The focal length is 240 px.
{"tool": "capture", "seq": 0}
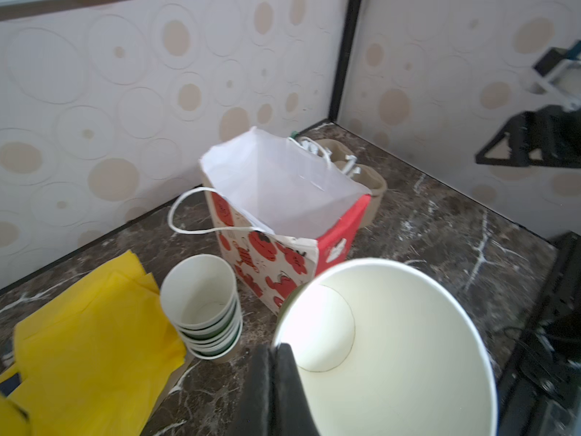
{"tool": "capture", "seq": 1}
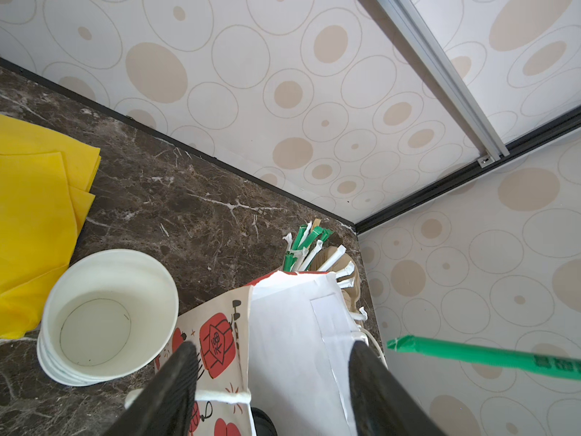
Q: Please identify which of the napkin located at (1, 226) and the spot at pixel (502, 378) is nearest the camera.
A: napkin located at (1, 226)
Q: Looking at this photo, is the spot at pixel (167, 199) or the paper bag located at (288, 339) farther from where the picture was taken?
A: spot at pixel (167, 199)
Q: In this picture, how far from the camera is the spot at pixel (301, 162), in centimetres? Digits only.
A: 66.6
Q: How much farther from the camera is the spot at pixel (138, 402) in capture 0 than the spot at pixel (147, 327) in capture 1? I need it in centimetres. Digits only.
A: 9.5
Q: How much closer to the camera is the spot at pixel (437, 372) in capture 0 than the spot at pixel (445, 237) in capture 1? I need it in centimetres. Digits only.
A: 63.1
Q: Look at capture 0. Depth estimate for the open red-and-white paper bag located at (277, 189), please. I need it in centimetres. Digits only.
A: 44.2
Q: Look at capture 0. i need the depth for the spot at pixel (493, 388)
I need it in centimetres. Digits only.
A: 9.9
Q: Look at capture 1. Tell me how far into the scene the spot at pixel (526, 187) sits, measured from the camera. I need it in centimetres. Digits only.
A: 64.4
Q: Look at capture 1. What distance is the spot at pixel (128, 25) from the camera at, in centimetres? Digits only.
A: 36.7
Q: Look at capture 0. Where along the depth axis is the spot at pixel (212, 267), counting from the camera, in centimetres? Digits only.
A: 32.7
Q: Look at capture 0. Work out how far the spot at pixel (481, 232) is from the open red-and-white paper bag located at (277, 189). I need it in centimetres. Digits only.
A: 52.0
